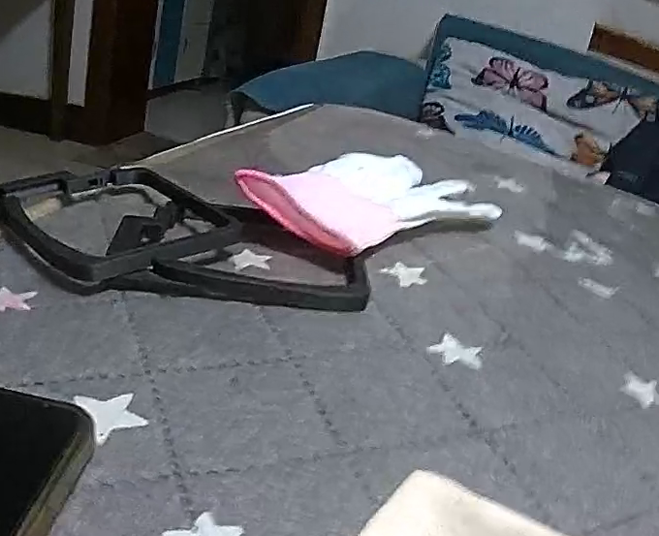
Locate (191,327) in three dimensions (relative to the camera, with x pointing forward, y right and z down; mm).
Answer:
(289, -56, 23)

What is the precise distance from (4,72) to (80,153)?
20.82 inches

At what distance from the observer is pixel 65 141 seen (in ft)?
8.740

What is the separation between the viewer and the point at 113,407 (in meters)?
0.234

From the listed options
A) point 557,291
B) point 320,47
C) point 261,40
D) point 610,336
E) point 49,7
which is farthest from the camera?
point 261,40

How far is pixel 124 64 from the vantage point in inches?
102.16

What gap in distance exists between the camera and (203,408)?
0.242 metres

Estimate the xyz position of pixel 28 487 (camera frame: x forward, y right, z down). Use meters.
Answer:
(0.178, -0.083, 0.057)

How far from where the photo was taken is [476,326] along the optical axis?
0.333m

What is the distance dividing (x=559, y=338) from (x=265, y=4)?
3.481 metres

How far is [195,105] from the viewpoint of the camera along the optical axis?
3.298 metres

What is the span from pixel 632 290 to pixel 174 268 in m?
0.276

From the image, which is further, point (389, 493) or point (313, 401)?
point (313, 401)

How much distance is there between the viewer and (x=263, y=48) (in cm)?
353.4

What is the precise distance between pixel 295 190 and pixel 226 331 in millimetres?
118

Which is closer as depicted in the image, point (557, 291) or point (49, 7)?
point (557, 291)

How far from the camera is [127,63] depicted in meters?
2.609

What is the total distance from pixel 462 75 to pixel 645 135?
515 millimetres

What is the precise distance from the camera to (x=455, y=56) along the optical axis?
1.866m

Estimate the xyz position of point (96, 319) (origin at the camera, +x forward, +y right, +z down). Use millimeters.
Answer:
(281, -94, 18)

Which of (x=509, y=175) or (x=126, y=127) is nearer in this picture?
(x=509, y=175)

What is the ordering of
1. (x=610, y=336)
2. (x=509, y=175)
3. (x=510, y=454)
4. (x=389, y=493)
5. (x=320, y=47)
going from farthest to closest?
(x=320, y=47)
(x=509, y=175)
(x=610, y=336)
(x=510, y=454)
(x=389, y=493)

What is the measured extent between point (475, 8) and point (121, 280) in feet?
6.331
